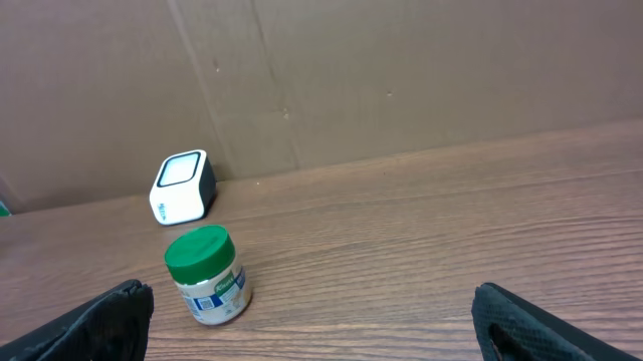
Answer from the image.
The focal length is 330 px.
1. Tell me how much farther the gripper must advance to line up with the green-lidded jar near 202,260.
about 17.1 cm
2. does the tool need to go right to center on the green-lidded jar near 202,260
Answer yes or no.
no
